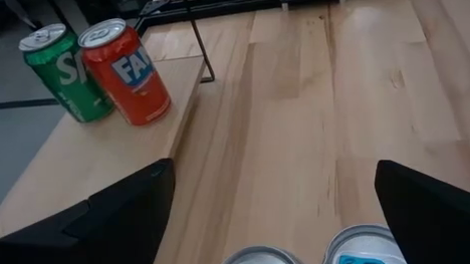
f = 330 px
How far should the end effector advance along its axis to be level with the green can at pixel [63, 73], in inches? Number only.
10.9
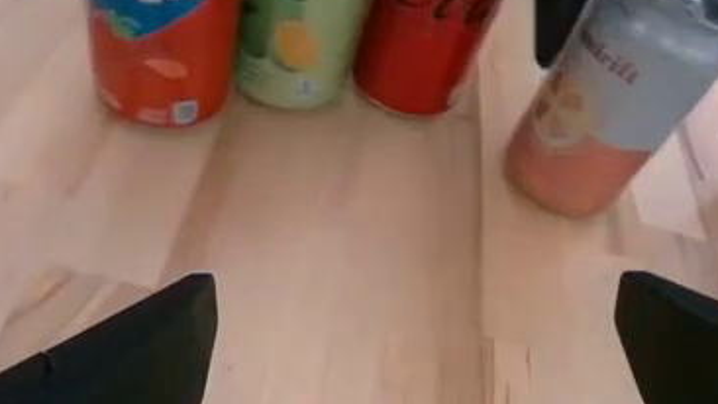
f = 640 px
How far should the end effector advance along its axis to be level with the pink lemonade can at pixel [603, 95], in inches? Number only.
7.3
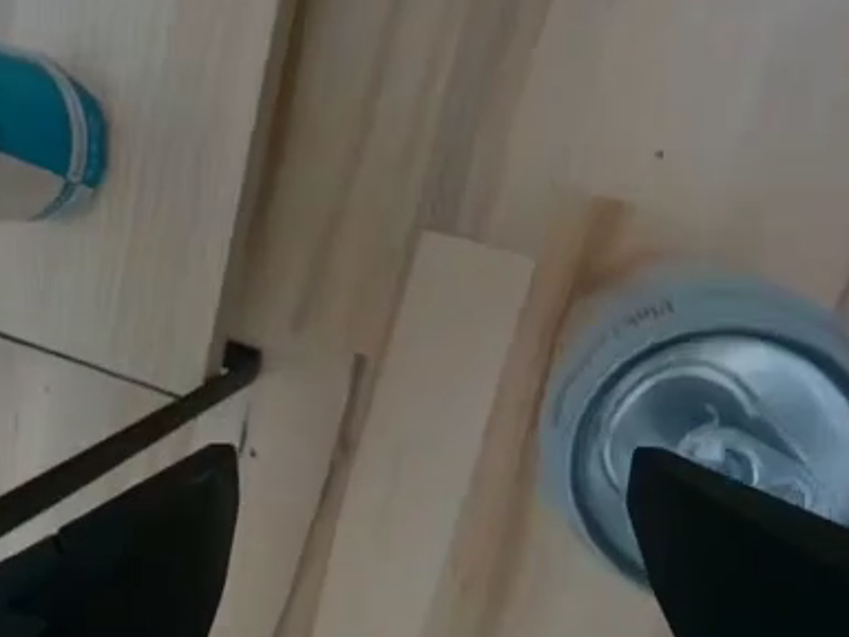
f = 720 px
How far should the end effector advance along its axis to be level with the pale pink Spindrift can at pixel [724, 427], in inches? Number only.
0.7
